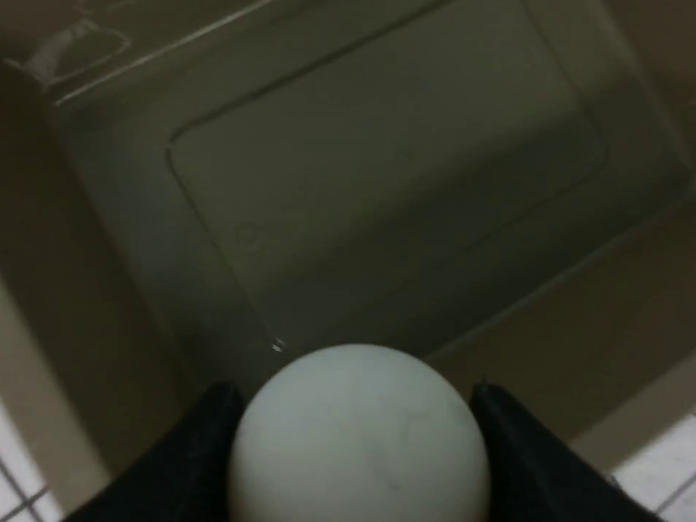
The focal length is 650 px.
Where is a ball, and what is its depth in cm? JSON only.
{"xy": [359, 450], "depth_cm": 8.7}
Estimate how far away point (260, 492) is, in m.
0.09
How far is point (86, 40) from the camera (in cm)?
25.3
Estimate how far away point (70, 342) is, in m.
0.18
